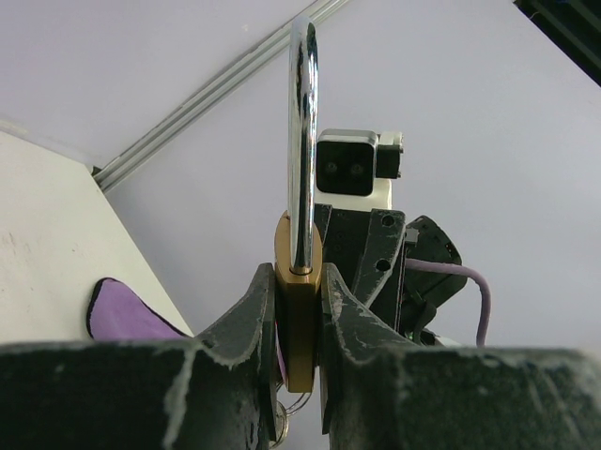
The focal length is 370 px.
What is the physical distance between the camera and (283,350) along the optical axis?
0.380 feet

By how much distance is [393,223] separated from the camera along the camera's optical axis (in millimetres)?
223

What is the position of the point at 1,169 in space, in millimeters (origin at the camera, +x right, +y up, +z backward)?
(-437, 79, -519)

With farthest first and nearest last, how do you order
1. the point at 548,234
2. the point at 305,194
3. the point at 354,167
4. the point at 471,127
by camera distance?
the point at 471,127, the point at 548,234, the point at 354,167, the point at 305,194

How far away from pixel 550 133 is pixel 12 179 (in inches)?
36.77

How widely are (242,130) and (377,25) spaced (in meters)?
0.374

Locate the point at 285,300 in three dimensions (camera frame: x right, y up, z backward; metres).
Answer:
(-0.006, -0.023, -0.110)

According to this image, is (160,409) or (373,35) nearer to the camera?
(160,409)

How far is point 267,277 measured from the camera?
126 millimetres

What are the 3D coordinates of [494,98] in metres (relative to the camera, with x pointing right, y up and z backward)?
(0.383, 0.255, -0.738)

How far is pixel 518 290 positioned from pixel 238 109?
26.78 inches

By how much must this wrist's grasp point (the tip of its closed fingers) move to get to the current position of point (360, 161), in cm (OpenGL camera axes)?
(3.9, 6.2, -10.0)

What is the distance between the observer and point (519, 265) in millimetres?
689

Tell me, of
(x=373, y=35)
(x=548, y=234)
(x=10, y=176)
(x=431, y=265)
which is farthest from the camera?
(x=373, y=35)

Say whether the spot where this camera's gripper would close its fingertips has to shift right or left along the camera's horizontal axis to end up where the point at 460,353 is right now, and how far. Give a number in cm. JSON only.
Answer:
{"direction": "right", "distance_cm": 1.7}

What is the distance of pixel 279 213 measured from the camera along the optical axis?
0.764 metres

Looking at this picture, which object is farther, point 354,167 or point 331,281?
point 354,167

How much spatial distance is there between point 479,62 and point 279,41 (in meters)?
0.426

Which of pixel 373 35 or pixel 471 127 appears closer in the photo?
pixel 471 127

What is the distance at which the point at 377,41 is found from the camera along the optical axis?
788 millimetres

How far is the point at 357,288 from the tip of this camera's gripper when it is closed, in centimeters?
5.4

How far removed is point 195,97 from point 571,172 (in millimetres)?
783

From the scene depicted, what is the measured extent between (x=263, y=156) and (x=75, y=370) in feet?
2.536

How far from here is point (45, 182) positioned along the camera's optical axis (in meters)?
0.592

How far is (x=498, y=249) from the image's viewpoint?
698 millimetres

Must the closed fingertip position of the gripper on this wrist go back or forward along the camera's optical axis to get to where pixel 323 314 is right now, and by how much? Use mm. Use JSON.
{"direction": "back", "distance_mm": 54}

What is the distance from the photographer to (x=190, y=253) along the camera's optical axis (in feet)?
2.552
